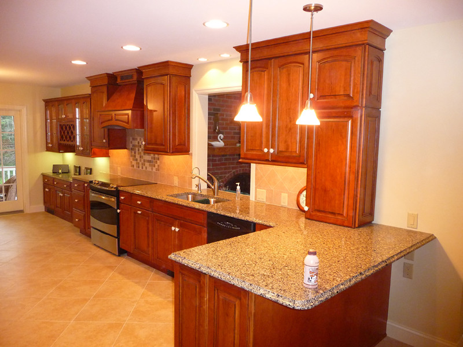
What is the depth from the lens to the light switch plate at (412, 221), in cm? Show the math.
Edge pixels: (412, 212), (412, 228)
Actual size parallel to the image plane ≈ 12.0 cm
Size in pixels = 228 - 212 = 16 px
Focal length ≈ 360 px
Depth = focal length × actual size / size in pixels = 360 × 12.0 / 16 = 270.0 cm
